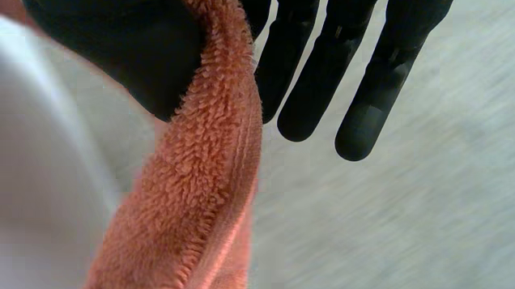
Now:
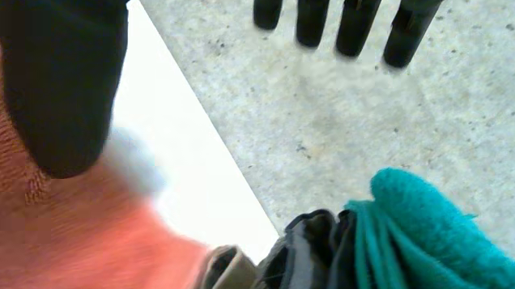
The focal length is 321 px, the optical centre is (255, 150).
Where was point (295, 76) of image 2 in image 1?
[272, 278]
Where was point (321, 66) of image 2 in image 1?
[294, 267]
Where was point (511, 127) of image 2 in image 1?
out of view
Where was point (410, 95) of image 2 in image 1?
out of view
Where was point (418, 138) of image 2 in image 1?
out of view
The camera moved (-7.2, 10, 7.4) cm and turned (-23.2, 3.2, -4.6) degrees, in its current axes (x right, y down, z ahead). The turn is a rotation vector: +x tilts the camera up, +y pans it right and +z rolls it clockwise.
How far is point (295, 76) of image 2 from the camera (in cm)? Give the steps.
In image 1: (272, 278)
Lens distortion: small
Without the rotation = (272, 278) rotated by (23.2, -3.2, 4.6) degrees = (249, 142)
Shift in y = 142 - 76 = 66 px
Pixels from centre = 142 - 150 = -8 px
Depth = (focal length · move down - pixels from centre · move ahead) / shift = (321 · 10 - (-8) · 7.4) / 66 = (3210 - (-59.2)) / 66 = 3269.2 / 66 = 49.5 cm
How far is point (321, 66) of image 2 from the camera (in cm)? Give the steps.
In image 1: (294, 267)
Lens distortion: small
Without the rotation = (294, 267) rotated by (23.2, -3.2, 4.6) degrees = (270, 134)
Shift in y = 134 - 66 = 68 px
Pixels from centre = 134 - 150 = -16 px
Depth = (focal length · move down - pixels from centre · move ahead) / shift = (321 · 10 - (-16) · 7.4) / 68 = (3210 - (-118.4)) / 68 = 3328.4 / 68 = 48.9 cm
